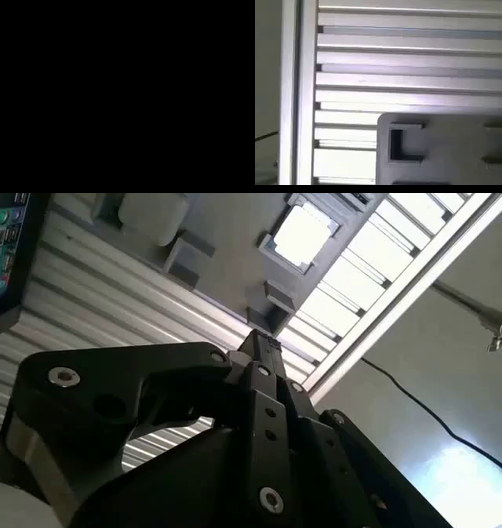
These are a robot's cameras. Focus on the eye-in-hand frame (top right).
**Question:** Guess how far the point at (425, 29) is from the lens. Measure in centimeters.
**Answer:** The point at (425, 29) sits about 35.1 cm away.

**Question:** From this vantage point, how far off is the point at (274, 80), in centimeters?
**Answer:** The depth is 128.4 cm.

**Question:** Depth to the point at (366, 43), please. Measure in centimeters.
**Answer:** 36.1 cm, roughly.

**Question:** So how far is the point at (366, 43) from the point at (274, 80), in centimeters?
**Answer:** ~99.0 cm

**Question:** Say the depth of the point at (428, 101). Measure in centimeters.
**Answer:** 34.6 cm or so.

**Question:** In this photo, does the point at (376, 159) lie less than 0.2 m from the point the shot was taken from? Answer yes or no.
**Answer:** No

